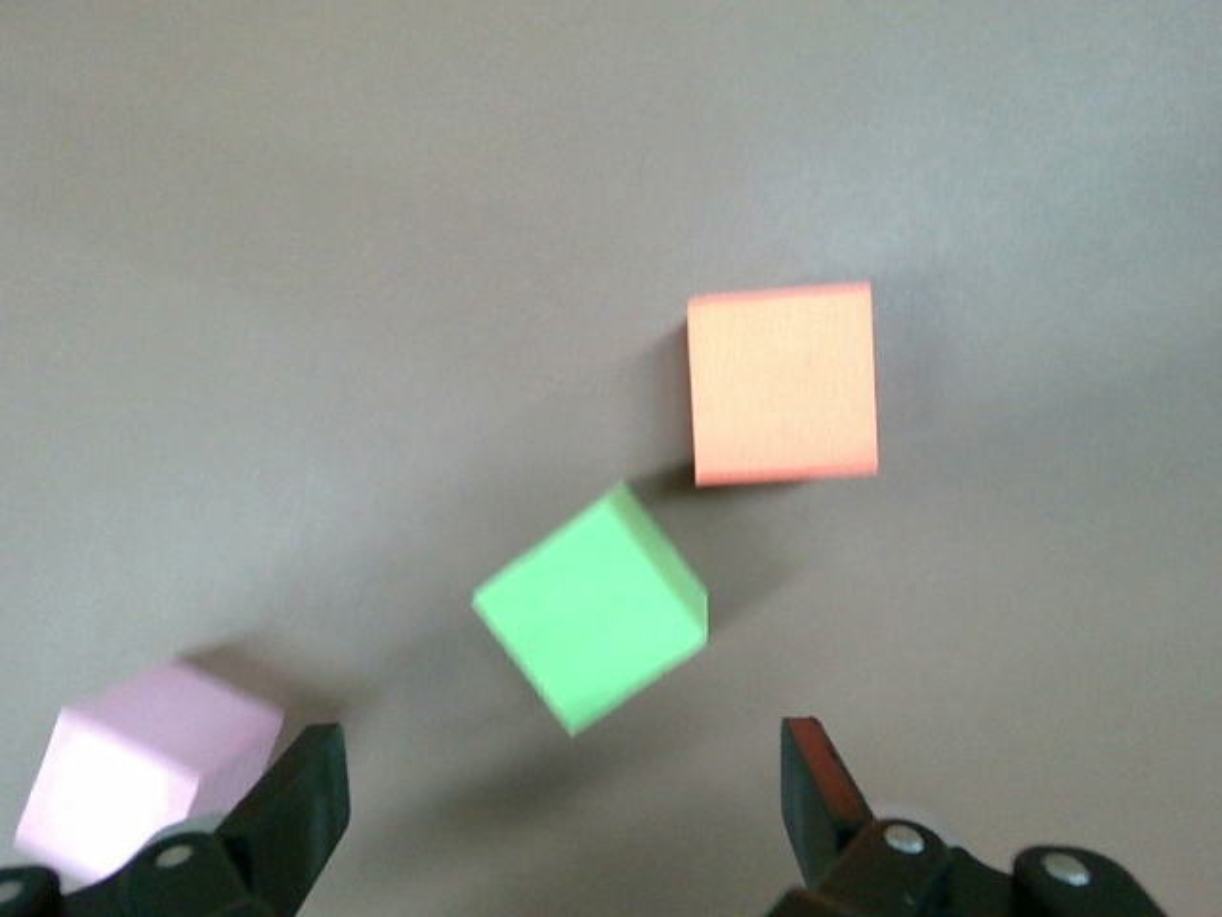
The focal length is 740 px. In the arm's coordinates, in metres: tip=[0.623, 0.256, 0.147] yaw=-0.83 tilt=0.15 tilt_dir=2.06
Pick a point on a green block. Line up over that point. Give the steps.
Green block: at (600, 610)
Spot straight below the gripper: (617, 618)
Offset right in the image: about -0.007 m
Offset up in the image: about 0.003 m
Image right, in the arm's axes = (cos(yaw), sin(yaw)) = (cos(-0.83), sin(-0.83)) = (0.675, -0.738)
Image up, in the arm's axes = (-sin(yaw), cos(yaw)) = (0.738, 0.675)
Move = offset right * image right + offset up * image up = -0.007 * (0.675, -0.738) + 0.003 * (0.738, 0.675) = (-0.003, 0.007) m
New position = tip + move = (0.623, 0.256) + (-0.003, 0.007) = (0.620, 0.263) m
Length of the move = sqrt((-0.003)^2 + 0.007^2) = 0.008 m
Lined up before moving (within 0.02 m)? 0.008 < 0.02, so yes
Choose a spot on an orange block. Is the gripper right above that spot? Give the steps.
Orange block: at (783, 358)
Spot straight below the gripper: (617, 618)
Offset right in the image: about 0.054 m
Offset up in the image: about 0.086 m
Image right, in the arm's axes = (cos(yaw), sin(yaw)) = (cos(-0.83), sin(-0.83)) = (0.675, -0.738)
Image up, in the arm's axes = (-sin(yaw), cos(yaw)) = (0.738, 0.675)
Move = offset right * image right + offset up * image up = 0.054 * (0.675, -0.738) + 0.086 * (0.738, 0.675) = (0.100, 0.018) m
New position = tip + move = (0.623, 0.256) + (0.100, 0.018) = (0.723, 0.274) m
Length of the move = sqrt(0.100^2 + 0.018^2) = 0.102 m
Lined up (within 0.02 m)? 0.102 >= 0.02, so no
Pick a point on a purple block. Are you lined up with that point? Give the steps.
Purple block: at (172, 746)
Spot straight below the gripper: (617, 618)
Offset right in the image: about -0.181 m
Offset up in the image: about -0.062 m
Image right, in the arm's axes = (cos(yaw), sin(yaw)) = (cos(-0.83), sin(-0.83)) = (0.675, -0.738)
Image up, in the arm's axes = (-sin(yaw), cos(yaw)) = (0.738, 0.675)
Move = offset right * image right + offset up * image up = -0.181 * (0.675, -0.738) + (-0.062) * (0.738, 0.675) = (-0.168, 0.092) m
New position = tip + move = (0.623, 0.256) + (-0.168, 0.092) = (0.455, 0.348) m
Length of the move = sqrt((-0.168)^2 + 0.092^2) = 0.192 m
Lined up (within 0.02 m)? 0.192 >= 0.02, so no
